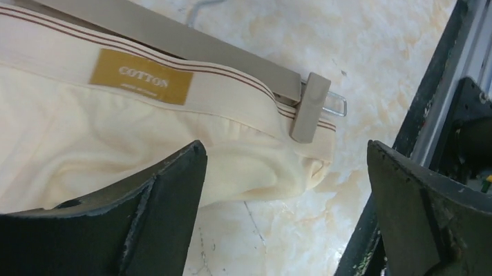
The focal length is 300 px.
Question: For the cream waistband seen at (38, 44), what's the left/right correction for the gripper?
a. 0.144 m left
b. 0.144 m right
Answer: a. 0.144 m left

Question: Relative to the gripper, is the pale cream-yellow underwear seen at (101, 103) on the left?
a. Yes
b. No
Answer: a. Yes

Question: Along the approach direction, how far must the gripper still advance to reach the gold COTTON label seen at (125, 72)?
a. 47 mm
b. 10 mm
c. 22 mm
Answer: a. 47 mm

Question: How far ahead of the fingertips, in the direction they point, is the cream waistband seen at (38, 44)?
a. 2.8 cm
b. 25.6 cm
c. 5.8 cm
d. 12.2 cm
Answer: c. 5.8 cm

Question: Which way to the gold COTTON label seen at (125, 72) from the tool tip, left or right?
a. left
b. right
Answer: a. left

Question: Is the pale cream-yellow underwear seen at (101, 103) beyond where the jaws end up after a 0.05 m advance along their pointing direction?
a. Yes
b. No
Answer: b. No

